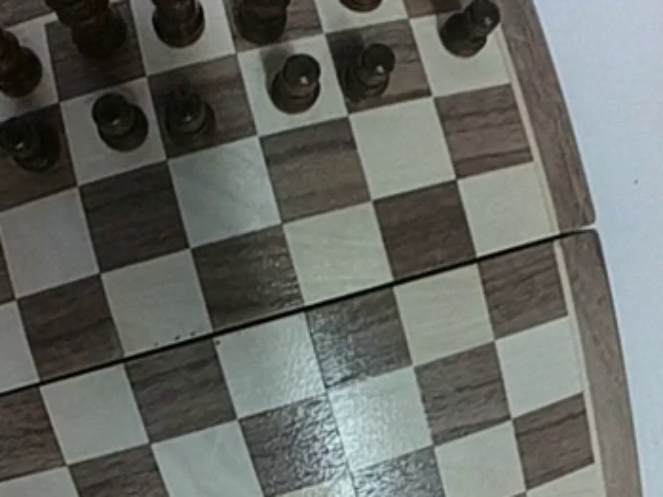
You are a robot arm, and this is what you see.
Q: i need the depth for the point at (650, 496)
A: About 0.258 meters.
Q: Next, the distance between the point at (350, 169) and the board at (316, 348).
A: About 0.060 meters.
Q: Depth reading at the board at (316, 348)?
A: About 0.210 meters.
